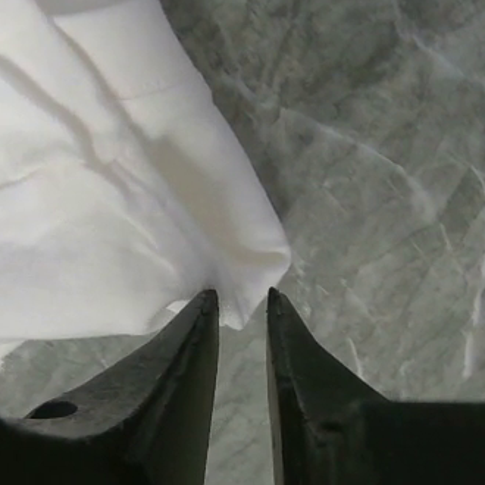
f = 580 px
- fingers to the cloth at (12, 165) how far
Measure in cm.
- The cloth sits 6.9 centimeters from the gripper's fingertips.
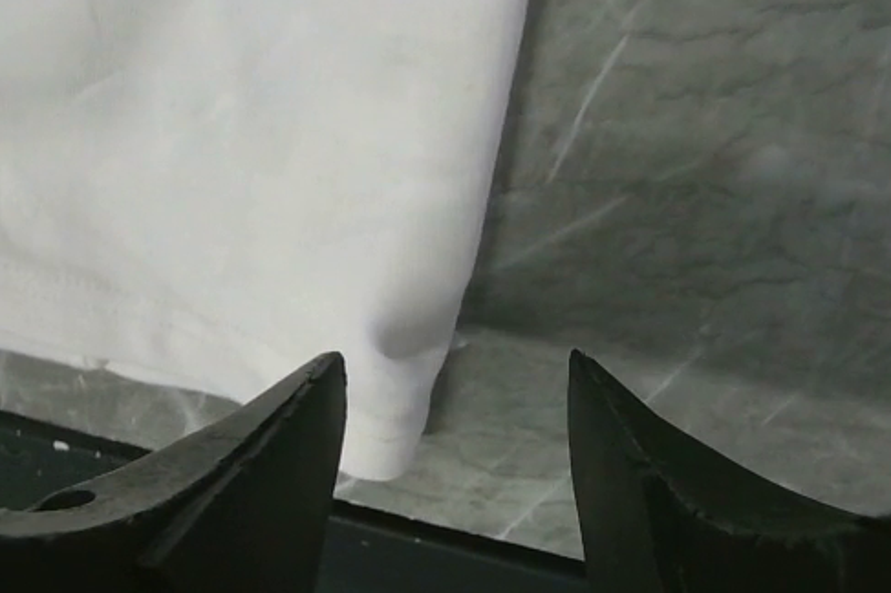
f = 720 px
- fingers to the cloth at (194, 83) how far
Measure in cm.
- The cloth sits 8.0 centimeters from the gripper's fingertips.
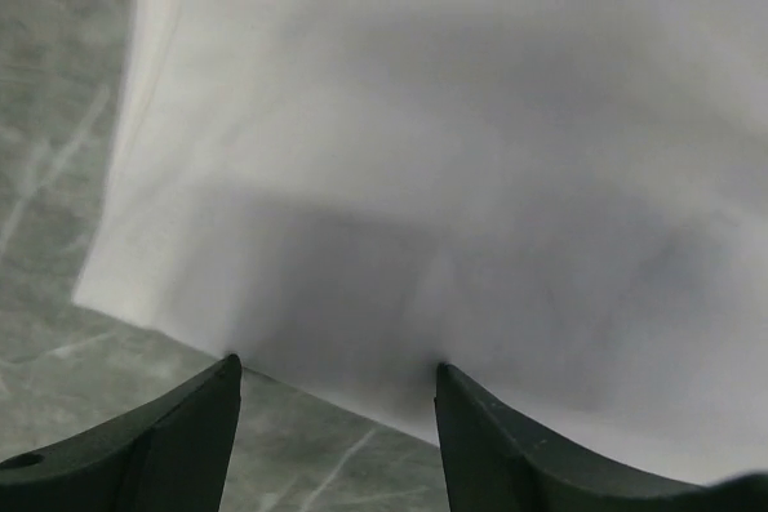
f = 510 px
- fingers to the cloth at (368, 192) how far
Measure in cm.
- The cloth sits 5.3 centimeters from the gripper's fingertips.
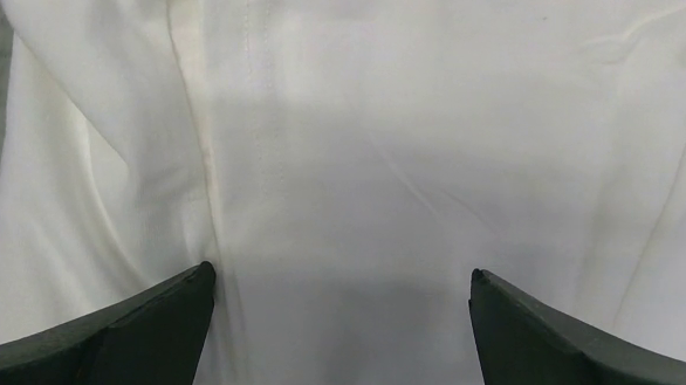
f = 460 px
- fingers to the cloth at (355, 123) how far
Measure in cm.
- The cloth sits 5.3 centimeters from the gripper's fingertips.
